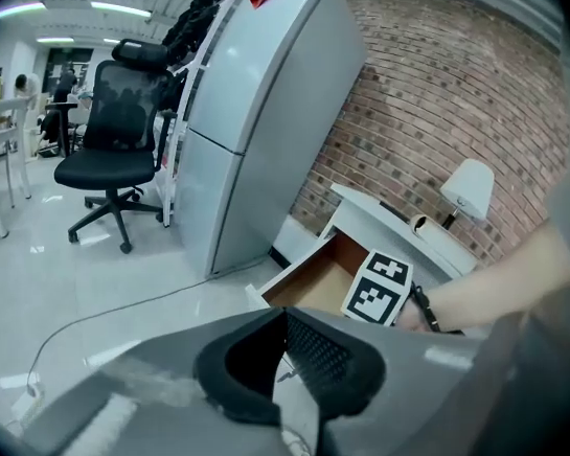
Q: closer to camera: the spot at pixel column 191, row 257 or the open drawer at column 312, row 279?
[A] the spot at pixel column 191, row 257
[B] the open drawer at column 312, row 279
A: B
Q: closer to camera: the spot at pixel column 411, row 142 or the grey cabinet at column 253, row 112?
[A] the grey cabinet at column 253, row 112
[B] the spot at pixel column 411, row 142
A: A
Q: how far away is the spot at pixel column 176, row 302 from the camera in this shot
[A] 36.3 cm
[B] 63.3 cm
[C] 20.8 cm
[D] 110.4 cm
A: B
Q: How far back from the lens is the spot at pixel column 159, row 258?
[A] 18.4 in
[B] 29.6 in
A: B
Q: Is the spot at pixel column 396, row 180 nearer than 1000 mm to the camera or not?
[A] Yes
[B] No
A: A
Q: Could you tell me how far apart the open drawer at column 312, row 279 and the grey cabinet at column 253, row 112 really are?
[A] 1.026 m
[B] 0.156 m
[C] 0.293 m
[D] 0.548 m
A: D
